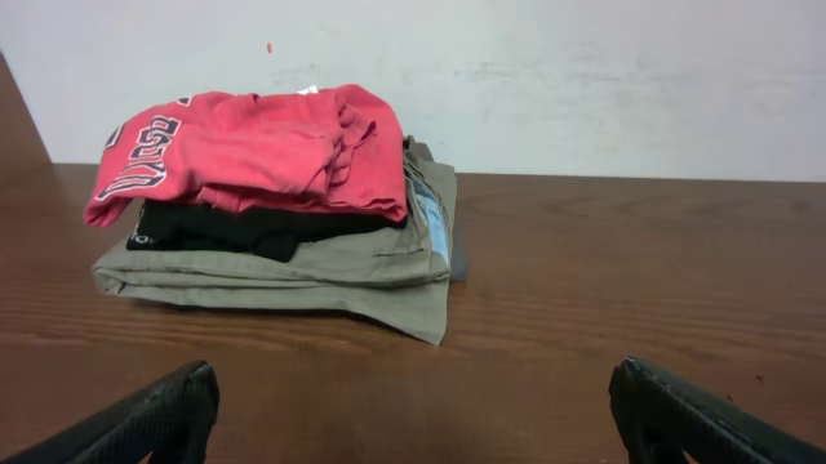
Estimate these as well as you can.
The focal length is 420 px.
Question: Which way should I jog the tool to line it up with the red fabric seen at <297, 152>, left or right?
a) right
b) left
Answer: b

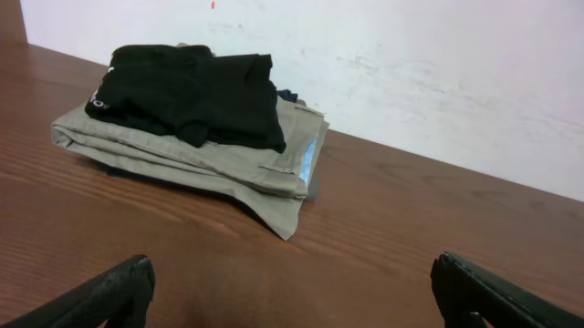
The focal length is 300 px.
Question: Which way should I jog the tool to line it up with the black garment seen at <187, 94>, left or right?
a) right
b) left
Answer: b

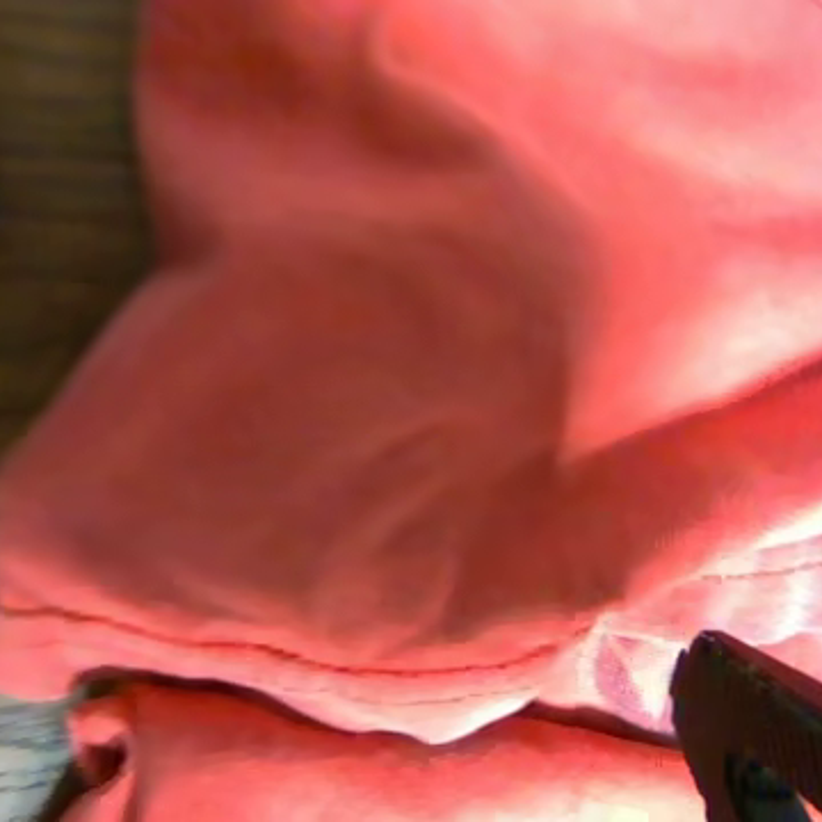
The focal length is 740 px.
Question: Which way should I jog the tool to line it up with the red fabric seen at <560, 387>, left or right?
a) right
b) left
Answer: a

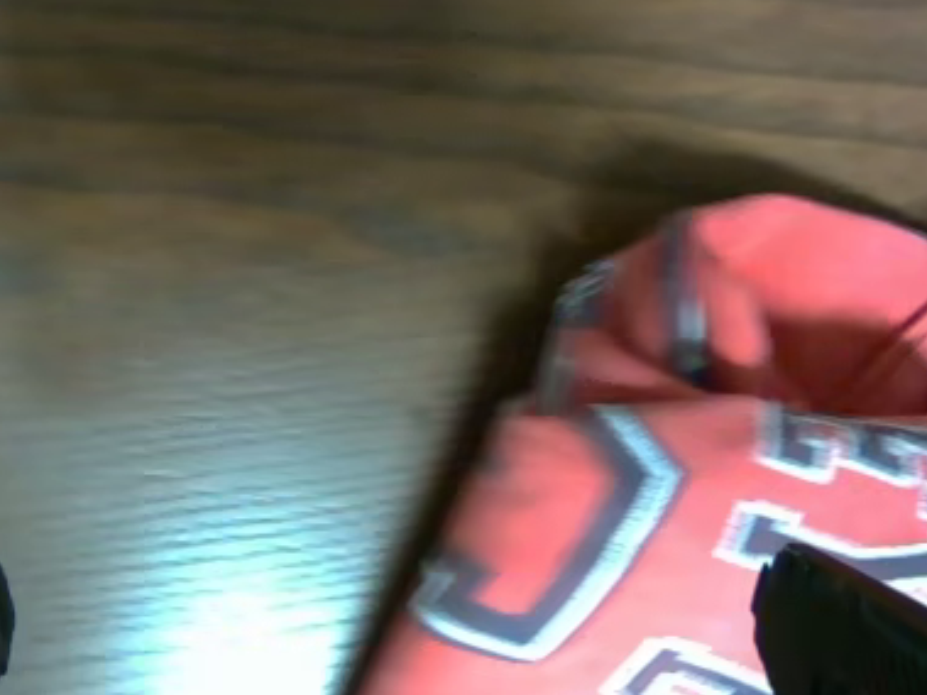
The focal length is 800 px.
Question: Which way should I jog the tool to line it up with the red fabric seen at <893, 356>, left or right?
a) right
b) left
Answer: a

